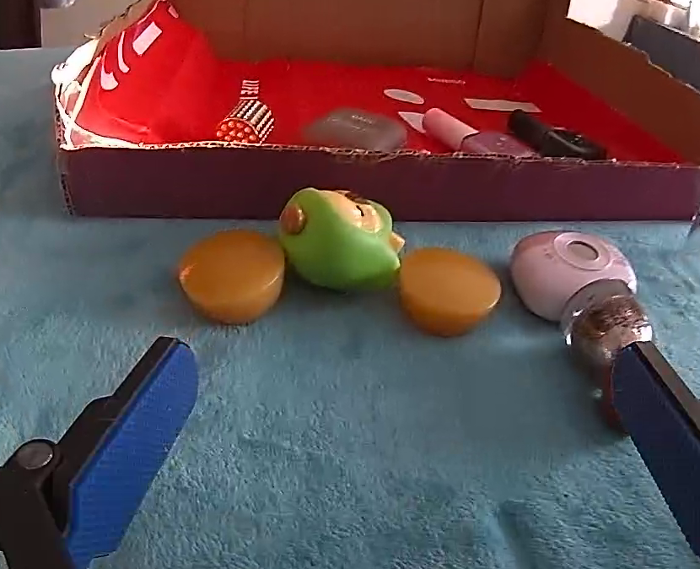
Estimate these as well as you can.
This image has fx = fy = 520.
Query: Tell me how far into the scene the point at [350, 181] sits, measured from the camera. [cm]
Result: approx. 21.1 centimeters
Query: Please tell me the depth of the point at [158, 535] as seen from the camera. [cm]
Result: approx. 11.3 centimeters
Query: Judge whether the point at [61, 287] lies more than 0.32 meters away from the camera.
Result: no
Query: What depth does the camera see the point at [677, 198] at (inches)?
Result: approx. 9.9 inches
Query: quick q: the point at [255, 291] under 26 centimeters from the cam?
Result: yes
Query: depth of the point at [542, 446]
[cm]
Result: approx. 14.5 centimeters
